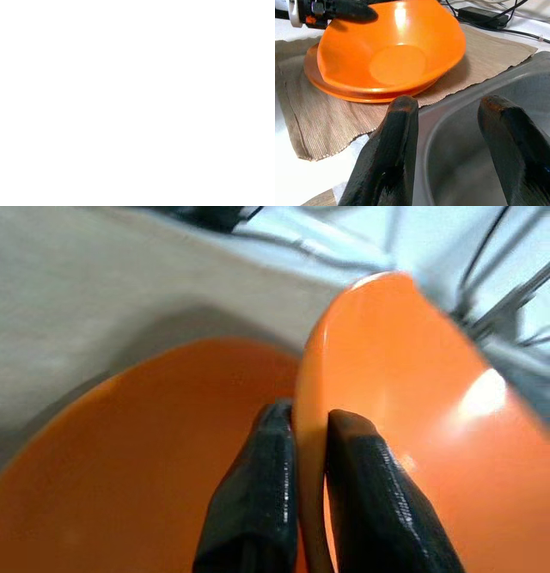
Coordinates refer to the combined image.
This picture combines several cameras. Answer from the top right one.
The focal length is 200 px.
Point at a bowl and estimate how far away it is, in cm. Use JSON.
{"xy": [394, 43], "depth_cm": 34.9}
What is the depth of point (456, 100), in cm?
26.9
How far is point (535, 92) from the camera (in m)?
0.35
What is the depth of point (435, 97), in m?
0.27
